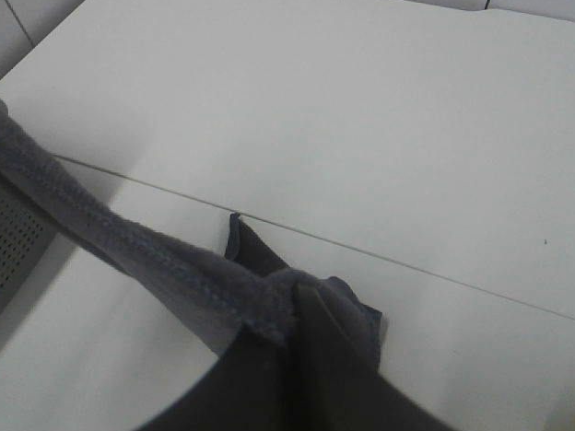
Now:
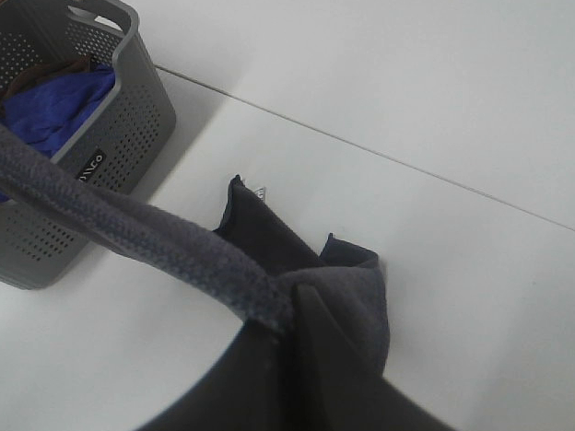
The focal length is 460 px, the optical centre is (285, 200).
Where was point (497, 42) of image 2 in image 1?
[397, 112]
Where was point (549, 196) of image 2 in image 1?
[462, 262]
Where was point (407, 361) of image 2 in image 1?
out of view
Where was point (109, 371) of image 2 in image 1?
out of view
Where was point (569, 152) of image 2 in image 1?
[474, 215]
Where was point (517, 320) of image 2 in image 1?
[446, 399]
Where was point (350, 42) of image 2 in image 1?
[257, 116]
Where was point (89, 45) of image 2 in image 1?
out of view
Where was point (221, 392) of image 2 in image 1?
on the gripper
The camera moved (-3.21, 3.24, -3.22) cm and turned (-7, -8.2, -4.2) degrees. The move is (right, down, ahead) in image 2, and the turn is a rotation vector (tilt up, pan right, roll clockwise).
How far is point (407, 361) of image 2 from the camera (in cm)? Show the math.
Match in image 1: out of view, so can't triangulate
Estimated depth ≈ 51.9 cm
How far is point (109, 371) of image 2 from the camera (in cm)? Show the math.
Match in image 1: out of view, so can't triangulate
Estimated depth ≈ 54.9 cm
